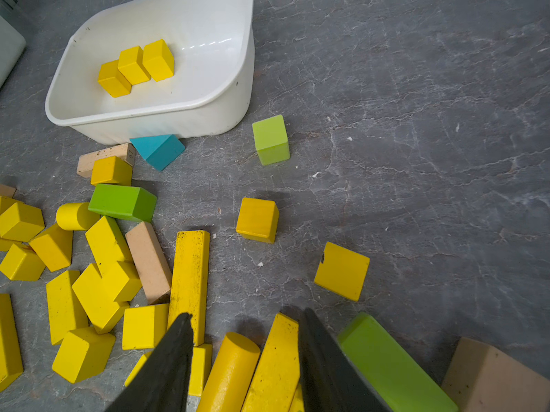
1. Relative to the camera, is the blue wedge closer or farther than the yellow bar?
A) closer B) farther
B
2. Which side of the yellow bar is the blue wedge on in the image, left or right?
A) left B) right
A
3. In camera depth, does carrying the blue wedge to the yellow cylinder take it farther from the lens or closer to the lens?
A) closer B) farther
A
4. With the yellow cylinder as the reference, is the blue wedge down or up on screen?
A) down B) up
B
5. For moving the yellow bar to the blue wedge, state the direction in the image: up or down.
A) down B) up
B
